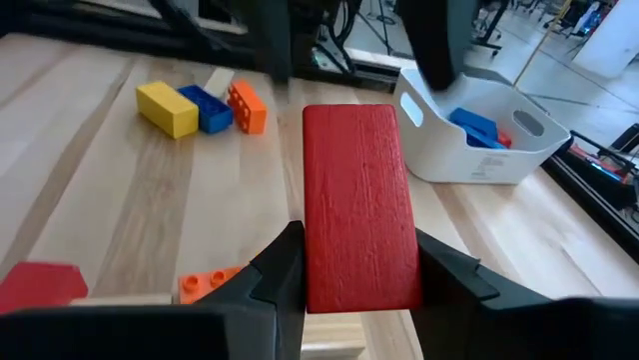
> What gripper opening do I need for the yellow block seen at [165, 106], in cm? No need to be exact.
4 cm.
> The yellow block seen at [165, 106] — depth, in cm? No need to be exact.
31 cm.
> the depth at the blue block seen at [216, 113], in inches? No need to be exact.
14 in.
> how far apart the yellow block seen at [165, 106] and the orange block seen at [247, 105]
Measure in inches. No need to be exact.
3 in.
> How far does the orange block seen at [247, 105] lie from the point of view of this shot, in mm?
352 mm.
